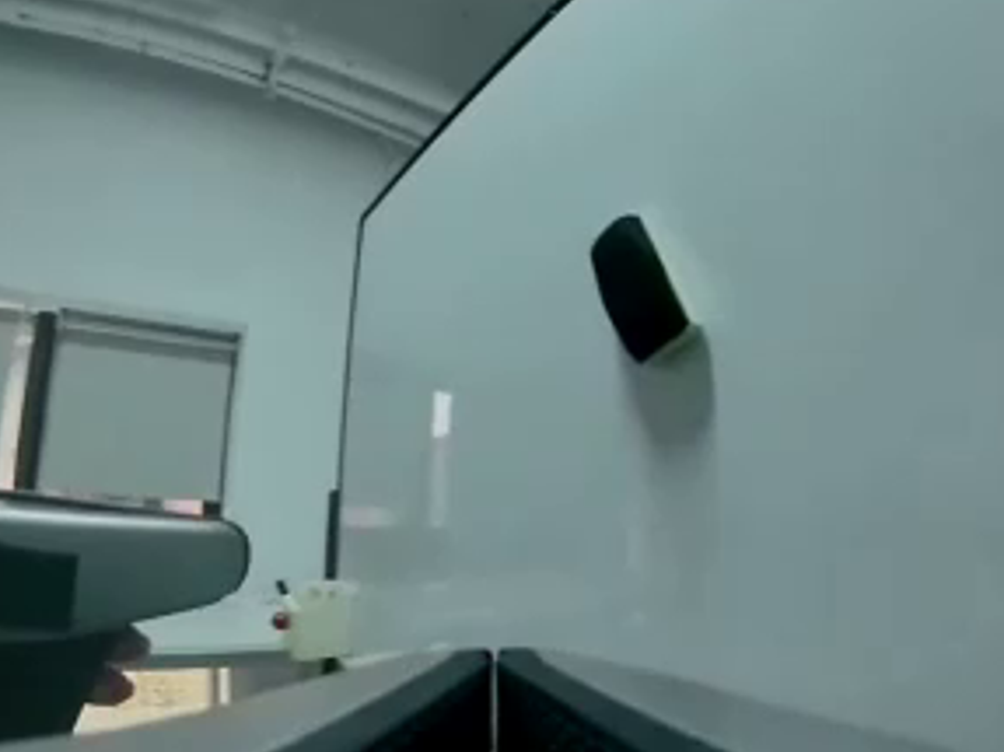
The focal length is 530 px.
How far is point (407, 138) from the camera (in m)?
2.17
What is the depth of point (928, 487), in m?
0.22
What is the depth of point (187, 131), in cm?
179.4
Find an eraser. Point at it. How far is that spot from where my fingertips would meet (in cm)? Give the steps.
Where the fingertips would meet: pixel (453, 638), depth: about 10.7 cm
Eraser: pixel (641, 292), depth: about 35.1 cm
Ahead = object depth - fingertip depth = 35.1 - 10.7 = 24.4 cm
Right of the fingertips: about 11.4 cm
Down from the fingertips: about -12.1 cm
Distance = sqrt(ahead^2 + right^2 + down^2) = sqrt(24.4^2 + 11.4^2 + (-12.1)^2) = 29.5 cm
